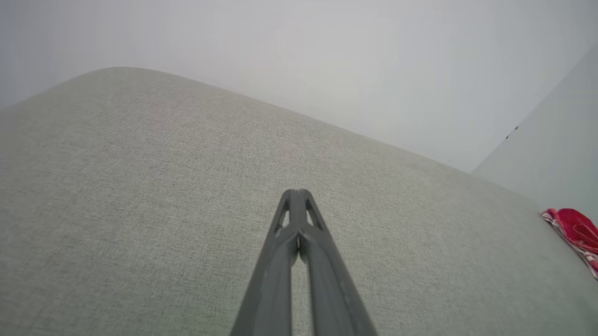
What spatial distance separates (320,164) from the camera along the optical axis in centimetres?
28.8

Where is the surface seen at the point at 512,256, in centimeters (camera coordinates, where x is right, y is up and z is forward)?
(27.0, -12.1, 26.5)

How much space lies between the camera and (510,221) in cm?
32.8

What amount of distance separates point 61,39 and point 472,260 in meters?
0.82

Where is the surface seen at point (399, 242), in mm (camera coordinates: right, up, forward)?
(107, -85, 230)

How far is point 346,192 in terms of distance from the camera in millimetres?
262

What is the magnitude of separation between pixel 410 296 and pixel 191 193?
21.4 centimetres

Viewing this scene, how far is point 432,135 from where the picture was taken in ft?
2.03

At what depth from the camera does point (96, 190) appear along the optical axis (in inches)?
7.08

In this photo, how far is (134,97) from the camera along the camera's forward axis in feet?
0.96

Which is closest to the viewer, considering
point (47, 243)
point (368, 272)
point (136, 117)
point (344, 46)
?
point (47, 243)

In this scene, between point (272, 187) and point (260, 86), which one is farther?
point (260, 86)

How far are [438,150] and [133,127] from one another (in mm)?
718

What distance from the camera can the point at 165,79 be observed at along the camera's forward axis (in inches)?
14.07

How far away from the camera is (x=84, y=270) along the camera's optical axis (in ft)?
0.46

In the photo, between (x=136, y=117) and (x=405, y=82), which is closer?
(x=136, y=117)

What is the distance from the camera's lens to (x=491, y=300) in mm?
213

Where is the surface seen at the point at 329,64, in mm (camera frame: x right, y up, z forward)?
(76, 216, 511)

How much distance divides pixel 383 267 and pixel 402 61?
47.0 centimetres

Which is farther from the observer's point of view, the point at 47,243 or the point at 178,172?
the point at 178,172

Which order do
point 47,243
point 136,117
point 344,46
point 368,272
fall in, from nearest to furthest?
point 47,243, point 368,272, point 136,117, point 344,46

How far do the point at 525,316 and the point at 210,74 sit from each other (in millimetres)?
644

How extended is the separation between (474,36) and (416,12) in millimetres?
147
